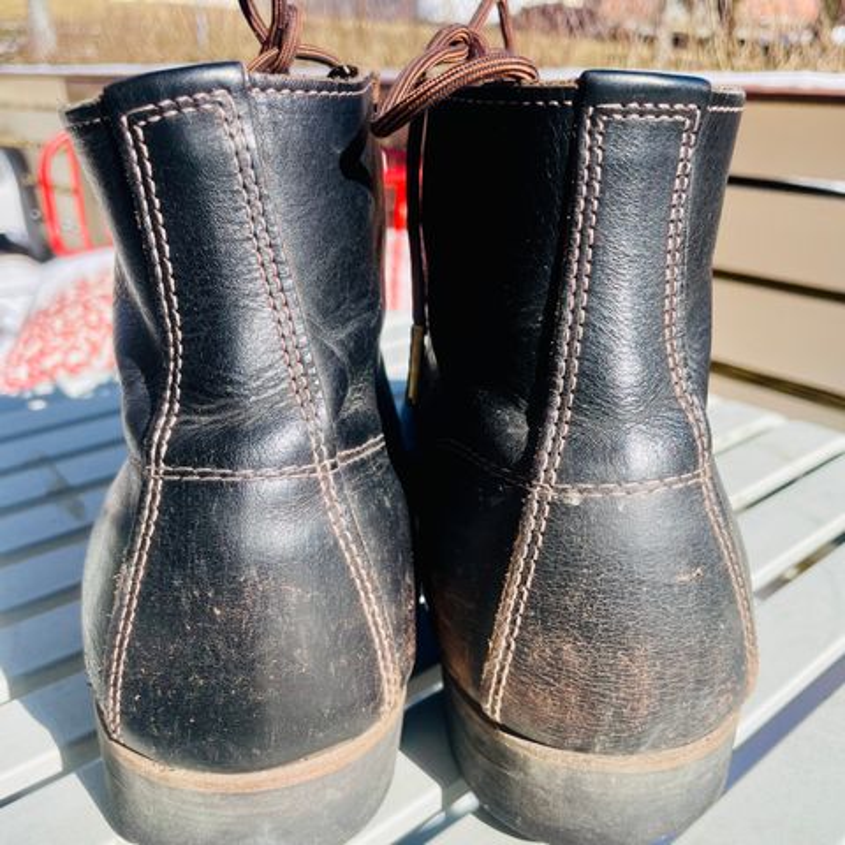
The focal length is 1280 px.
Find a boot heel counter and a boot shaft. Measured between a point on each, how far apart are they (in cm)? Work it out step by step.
Boot heel counter: at (254, 620), depth ≈ 27.9 cm
Boot shaft: at (247, 423), depth ≈ 27.6 cm
Offset across the image ≈ 4.3 cm
Depth offset = 27.9 - 27.6 = 0.3 cm
Distance = √(offset across the image² + depth offset²) = √(4.3² + 0.3²) = 4.3 cm
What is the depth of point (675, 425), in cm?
28.5
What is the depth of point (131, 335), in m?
0.296
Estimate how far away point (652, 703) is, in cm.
28.9
